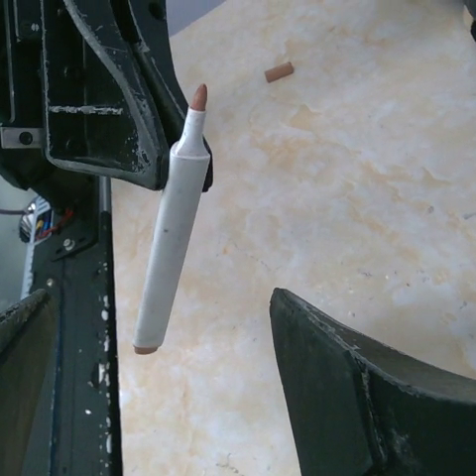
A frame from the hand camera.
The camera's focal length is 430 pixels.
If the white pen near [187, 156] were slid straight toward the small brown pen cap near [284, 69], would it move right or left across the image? right
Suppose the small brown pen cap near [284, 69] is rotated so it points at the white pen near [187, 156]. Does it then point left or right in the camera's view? left
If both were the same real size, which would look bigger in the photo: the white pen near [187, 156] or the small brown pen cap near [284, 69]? the white pen
